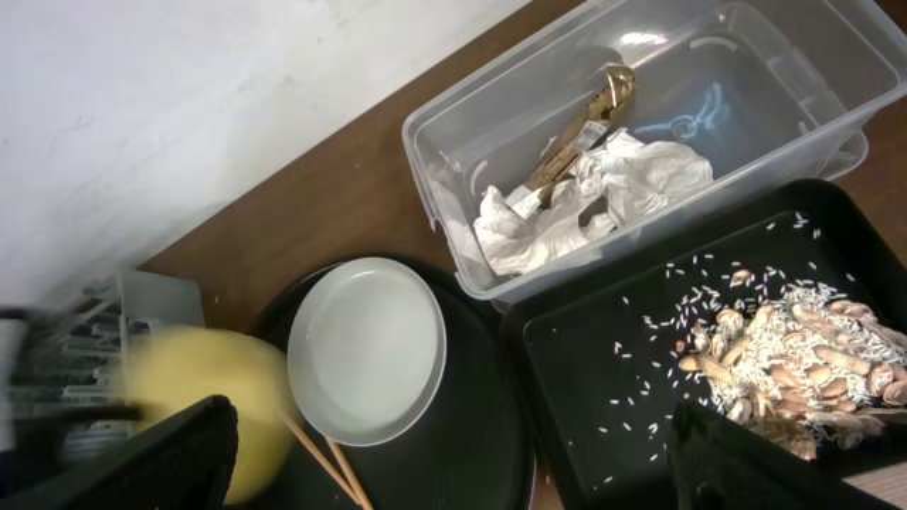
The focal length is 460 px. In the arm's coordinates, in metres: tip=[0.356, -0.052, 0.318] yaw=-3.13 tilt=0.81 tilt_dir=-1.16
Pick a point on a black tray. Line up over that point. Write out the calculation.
Black tray: pixel (561, 327)
Where the gripper would land: (600, 405)
Error right in the image ≈ -0.027 m
Error up in the image ≈ 0.065 m
Image right, in the arm's axes = (cos(yaw), sin(yaw)) = (cos(-3.13), sin(-3.13)) = (-1.000, -0.012)
Image up, in the arm's axes = (-sin(yaw), cos(yaw)) = (0.012, -1.000)
Move = error right × image right + error up × image up = -0.027 × (-1.000, -0.012) + 0.065 × (0.012, -1.000) = (0.028, -0.065) m
New position = tip + move = (0.356, -0.052) + (0.028, -0.065) = (0.384, -0.117) m
Length of the move = √(0.028² + (-0.065)²) = 0.071 m
Already lined up (within 0.02 m)? 0.071 ≥ 0.02, so no
